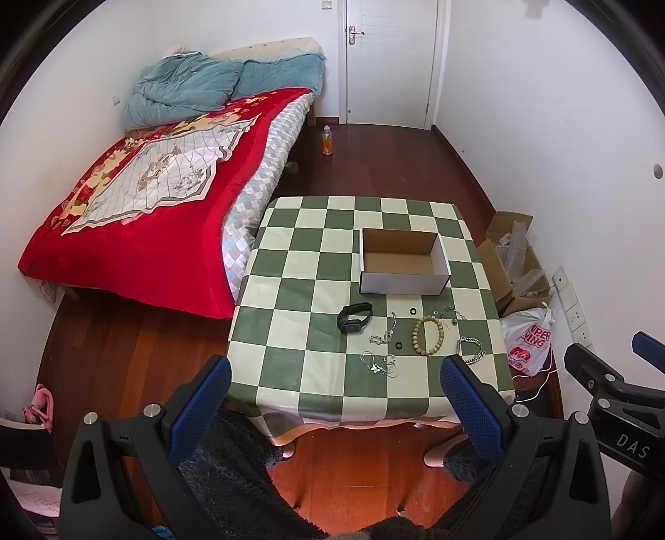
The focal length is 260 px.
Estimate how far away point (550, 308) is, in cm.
78.9
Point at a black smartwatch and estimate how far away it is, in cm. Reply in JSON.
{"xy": [347, 327], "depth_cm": 45.7}
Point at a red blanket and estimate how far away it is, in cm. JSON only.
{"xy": [162, 257], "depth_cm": 60.4}
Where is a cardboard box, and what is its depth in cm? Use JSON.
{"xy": [398, 261], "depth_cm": 56.9}
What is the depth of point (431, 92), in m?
1.789
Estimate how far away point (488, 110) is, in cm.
110.9
